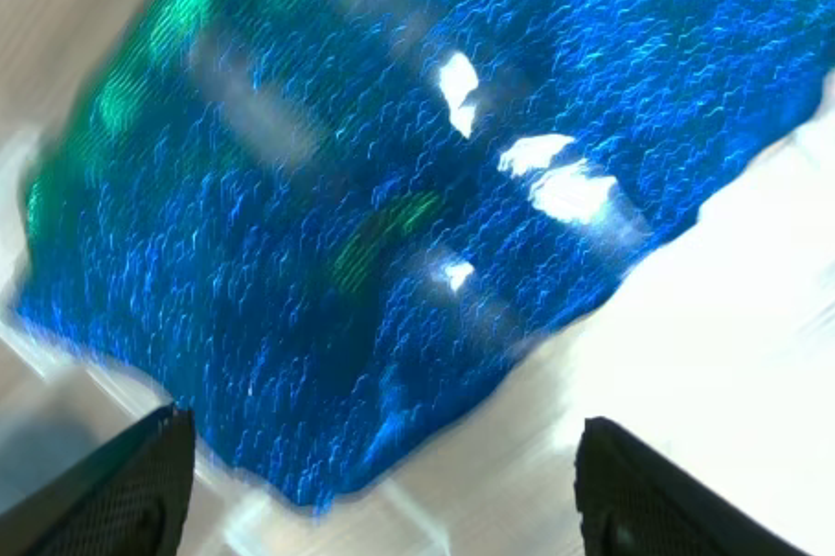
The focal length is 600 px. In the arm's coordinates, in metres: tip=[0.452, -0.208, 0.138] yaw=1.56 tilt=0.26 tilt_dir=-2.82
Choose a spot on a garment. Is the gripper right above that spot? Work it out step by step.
Garment: at (429, 100)
Where the gripper would land: (401, 286)
Error right in the picture ≈ 0.006 m
Error up in the picture ≈ 0.053 m
Picture right, in the arm's axes = (cos(yaw), sin(yaw)) = (cos(1.56), sin(1.56)) = (0.011, 1.000)
Picture up, in the arm's axes = (-sin(yaw), cos(yaw)) = (-1.000, 0.011)
Move = error right · picture right + error up · picture up = 0.006 · (0.011, 1.000) + 0.053 · (-1.000, 0.011) = (-0.053, 0.007) m
New position = tip + move = (0.452, -0.208) + (-0.053, 0.007) = (0.399, -0.201) m
Distance to move = √((-0.053)² + 0.007²) = 0.053 m
Lined up (within 0.02 m)? 0.053 ≥ 0.02, so no
